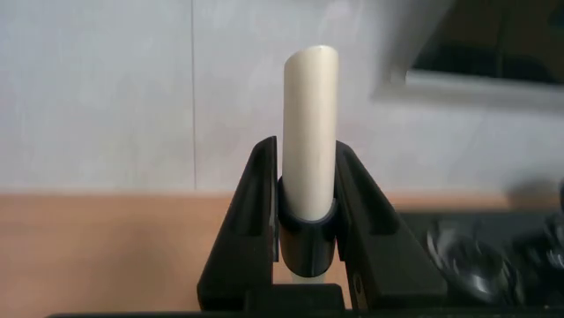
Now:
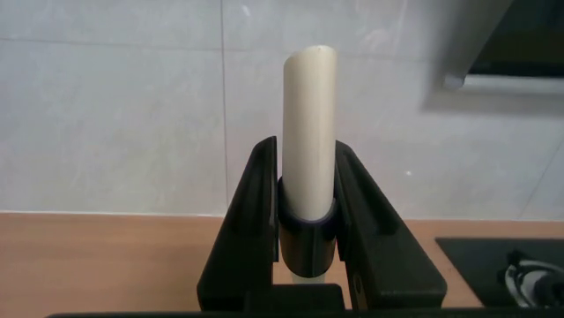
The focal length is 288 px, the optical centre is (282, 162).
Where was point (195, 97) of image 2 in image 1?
[164, 78]
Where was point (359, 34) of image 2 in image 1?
[320, 27]
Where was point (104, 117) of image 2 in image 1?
[67, 94]
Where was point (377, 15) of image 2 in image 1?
[337, 11]
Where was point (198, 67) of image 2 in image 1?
[168, 49]
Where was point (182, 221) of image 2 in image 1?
[151, 196]
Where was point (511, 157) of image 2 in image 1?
[441, 140]
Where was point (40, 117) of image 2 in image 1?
out of view
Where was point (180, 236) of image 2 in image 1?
[150, 210]
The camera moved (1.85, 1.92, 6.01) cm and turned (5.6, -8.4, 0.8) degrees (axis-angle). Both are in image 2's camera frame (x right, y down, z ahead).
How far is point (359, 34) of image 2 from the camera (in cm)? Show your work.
Match in image 1: (320, 27)
Lens distortion: small
Without the rotation = (320, 27) rotated by (-5.6, 8.4, -0.8) degrees = (360, 56)
Parallax in y = 56 − 34 = 22 px
Pixels from centre = 56 − 162 = -106 px
Depth = (focal length × move down − pixels from centre × move ahead) ÷ parallax = (288 × 1.92 − (-106) × 6.01) ÷ 22 = (552.96 − (-637.06)) ÷ 22 = 1190.02 ÷ 22 = 54.1 cm
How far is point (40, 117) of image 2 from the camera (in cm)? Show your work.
Match in image 1: out of view, so can't triangulate
Depth by eye ≈ 58.9 cm
